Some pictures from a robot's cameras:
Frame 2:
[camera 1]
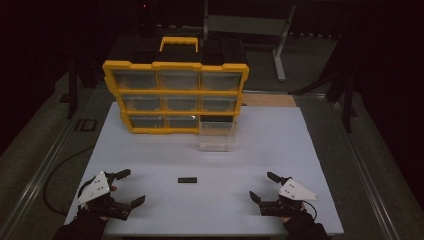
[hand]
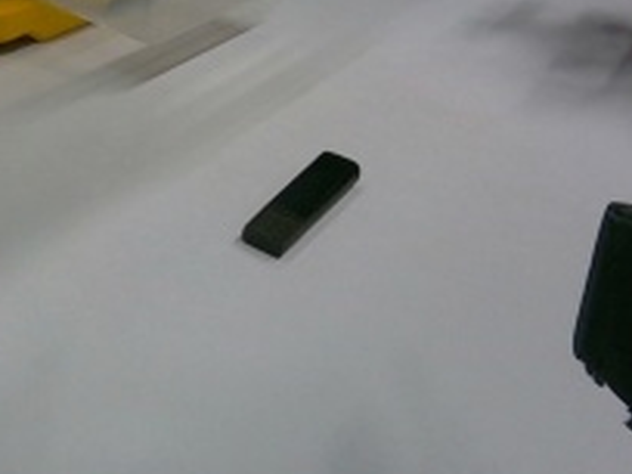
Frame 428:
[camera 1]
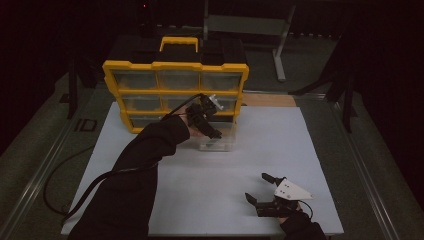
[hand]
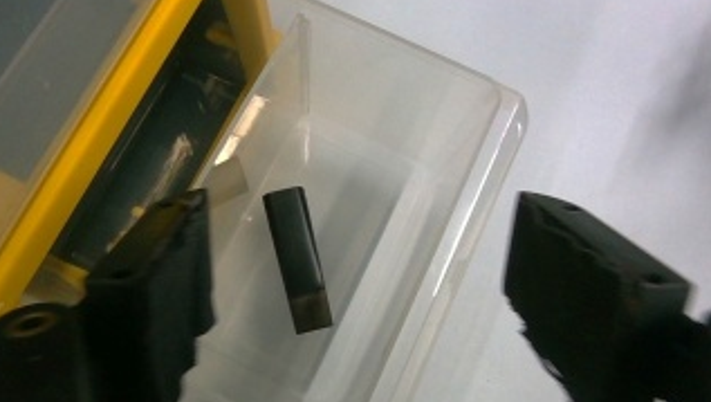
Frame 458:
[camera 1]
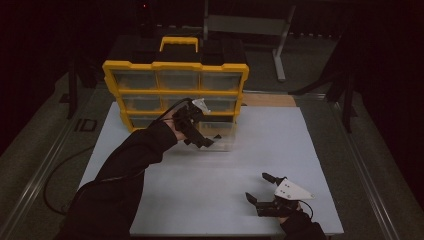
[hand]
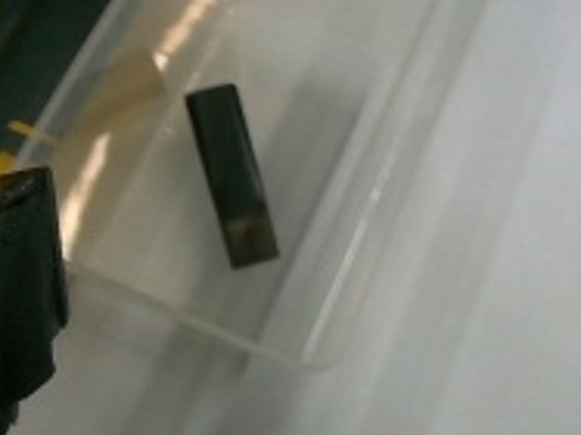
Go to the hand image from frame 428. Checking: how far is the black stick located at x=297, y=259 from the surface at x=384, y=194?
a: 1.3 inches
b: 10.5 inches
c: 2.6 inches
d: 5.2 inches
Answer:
c: 2.6 inches
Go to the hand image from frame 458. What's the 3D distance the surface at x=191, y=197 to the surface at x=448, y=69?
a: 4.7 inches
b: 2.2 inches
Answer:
a: 4.7 inches
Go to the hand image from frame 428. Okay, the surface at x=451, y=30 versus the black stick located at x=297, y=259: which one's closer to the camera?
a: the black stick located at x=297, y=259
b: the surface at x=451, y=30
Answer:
a: the black stick located at x=297, y=259
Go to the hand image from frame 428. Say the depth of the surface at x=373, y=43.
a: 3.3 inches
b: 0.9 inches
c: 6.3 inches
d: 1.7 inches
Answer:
c: 6.3 inches
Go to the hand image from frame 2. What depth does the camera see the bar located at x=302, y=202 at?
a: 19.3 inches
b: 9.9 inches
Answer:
b: 9.9 inches
